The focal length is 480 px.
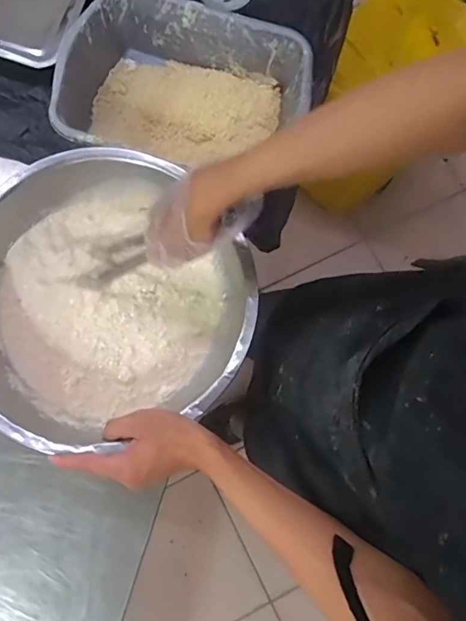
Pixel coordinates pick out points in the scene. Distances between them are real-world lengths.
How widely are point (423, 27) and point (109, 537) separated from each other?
4.236 feet

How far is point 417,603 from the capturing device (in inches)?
16.35

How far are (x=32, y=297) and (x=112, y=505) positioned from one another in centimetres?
30.5

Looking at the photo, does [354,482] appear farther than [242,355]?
No

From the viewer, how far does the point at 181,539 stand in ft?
4.695

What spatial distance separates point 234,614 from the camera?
1.467 meters

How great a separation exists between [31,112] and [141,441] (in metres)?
0.546

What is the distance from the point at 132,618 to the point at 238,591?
317 mm

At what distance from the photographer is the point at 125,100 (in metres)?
0.736

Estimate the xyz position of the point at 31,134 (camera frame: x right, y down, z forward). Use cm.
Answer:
(-32.0, -27.8, 70.0)

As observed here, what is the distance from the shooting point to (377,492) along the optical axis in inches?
15.97

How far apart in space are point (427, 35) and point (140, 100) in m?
0.821

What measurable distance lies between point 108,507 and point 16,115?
605 millimetres

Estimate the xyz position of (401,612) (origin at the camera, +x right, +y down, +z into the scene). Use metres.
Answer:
(0.128, 0.237, 0.411)

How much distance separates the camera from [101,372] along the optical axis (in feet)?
2.106

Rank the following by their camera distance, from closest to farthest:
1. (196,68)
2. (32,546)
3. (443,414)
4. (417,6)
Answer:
1. (443,414)
2. (32,546)
3. (196,68)
4. (417,6)

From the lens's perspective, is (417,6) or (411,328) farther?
(417,6)

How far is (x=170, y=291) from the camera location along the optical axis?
0.677 metres

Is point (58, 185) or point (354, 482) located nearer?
point (354, 482)

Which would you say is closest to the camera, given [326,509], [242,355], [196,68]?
[326,509]

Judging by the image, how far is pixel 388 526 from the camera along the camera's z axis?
40.4 centimetres

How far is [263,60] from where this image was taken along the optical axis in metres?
0.715

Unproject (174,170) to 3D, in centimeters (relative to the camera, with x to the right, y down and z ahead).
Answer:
(-7.9, -18.3, 60.2)
